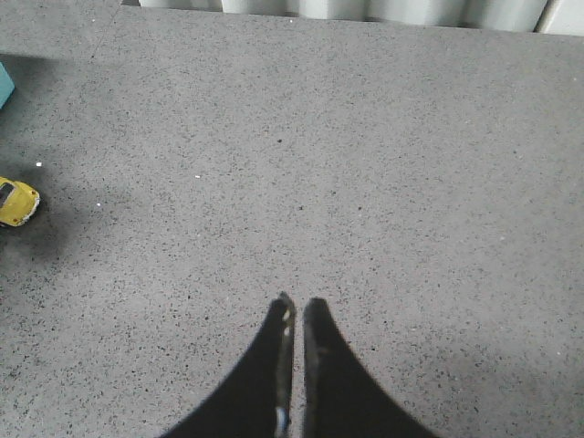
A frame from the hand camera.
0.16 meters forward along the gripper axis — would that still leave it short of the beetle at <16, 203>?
Yes.
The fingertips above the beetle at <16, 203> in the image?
No.
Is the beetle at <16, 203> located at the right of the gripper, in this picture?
No.
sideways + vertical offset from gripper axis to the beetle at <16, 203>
0.267 meters left, then 0.078 meters down.
